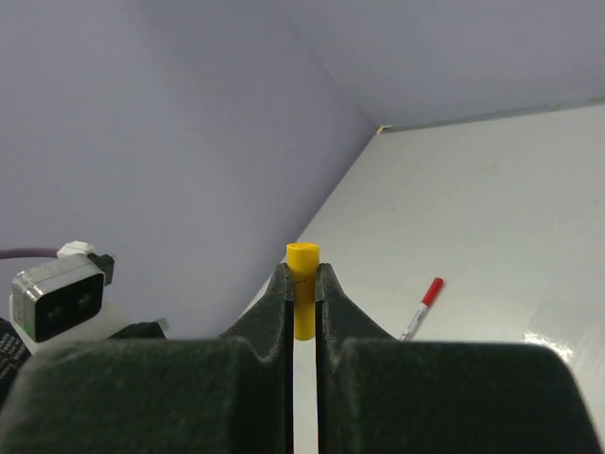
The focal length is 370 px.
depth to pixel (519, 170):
0.54 m.
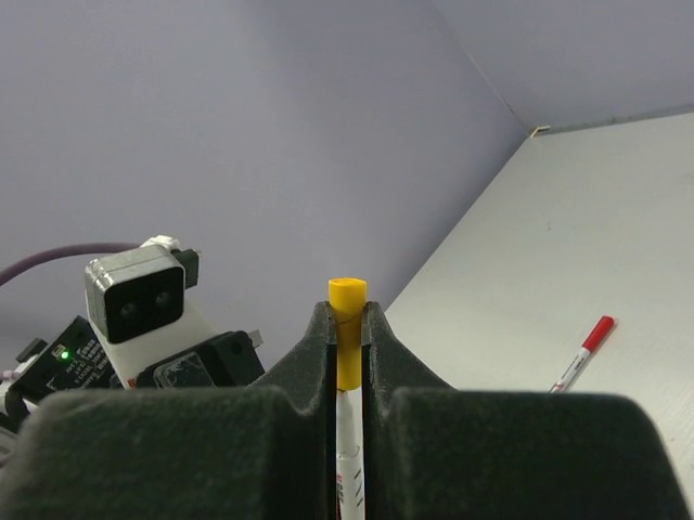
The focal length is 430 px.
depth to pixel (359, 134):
0.77 m.
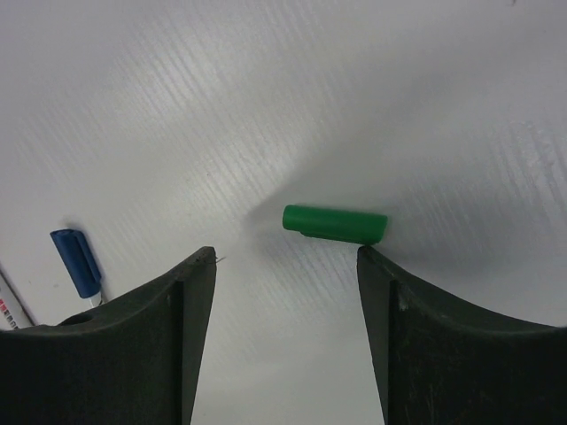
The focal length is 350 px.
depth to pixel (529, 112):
0.11 m.
